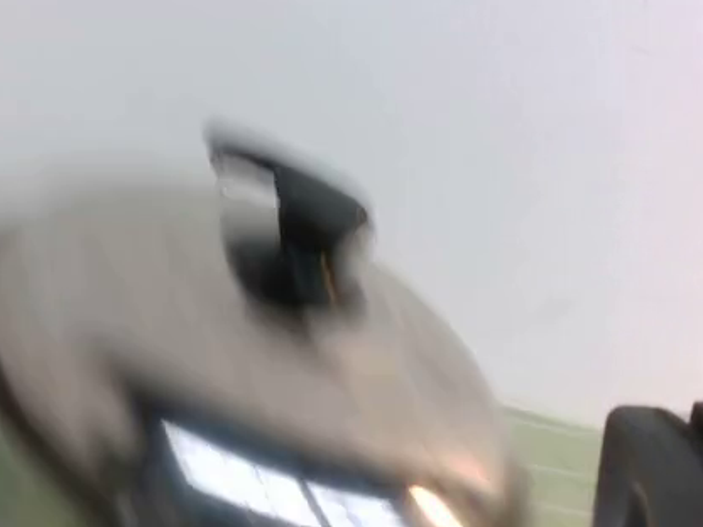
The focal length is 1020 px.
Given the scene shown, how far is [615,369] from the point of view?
0.703 meters

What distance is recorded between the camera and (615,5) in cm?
57.8

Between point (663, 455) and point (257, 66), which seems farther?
point (257, 66)

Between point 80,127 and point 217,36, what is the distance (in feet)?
0.315

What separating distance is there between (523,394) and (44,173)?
34.7 centimetres

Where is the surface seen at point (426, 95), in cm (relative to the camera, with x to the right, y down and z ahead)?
(4.3, -9.7, 58.7)

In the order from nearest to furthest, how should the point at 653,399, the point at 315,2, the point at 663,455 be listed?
1. the point at 663,455
2. the point at 315,2
3. the point at 653,399

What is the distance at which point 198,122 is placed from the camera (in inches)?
22.73

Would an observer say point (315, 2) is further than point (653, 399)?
No

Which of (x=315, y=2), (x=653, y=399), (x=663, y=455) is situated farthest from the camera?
(x=653, y=399)

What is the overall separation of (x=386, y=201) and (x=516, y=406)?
7.24 inches

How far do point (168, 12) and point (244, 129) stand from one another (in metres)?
0.080

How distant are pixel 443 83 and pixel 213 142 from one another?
13.7 cm

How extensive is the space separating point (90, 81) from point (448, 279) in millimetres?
253

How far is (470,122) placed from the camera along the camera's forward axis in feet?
1.966

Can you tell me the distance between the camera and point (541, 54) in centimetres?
58.5

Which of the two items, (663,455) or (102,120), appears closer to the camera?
(663,455)

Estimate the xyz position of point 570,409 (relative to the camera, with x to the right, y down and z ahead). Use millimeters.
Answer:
(148, 99, 715)

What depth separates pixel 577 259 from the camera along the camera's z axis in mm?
656

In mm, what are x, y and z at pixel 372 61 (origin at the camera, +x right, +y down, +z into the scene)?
(12, -114, 573)

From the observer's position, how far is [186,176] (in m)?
0.594

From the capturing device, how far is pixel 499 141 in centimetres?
60.8

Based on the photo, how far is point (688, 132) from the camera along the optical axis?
0.622 meters
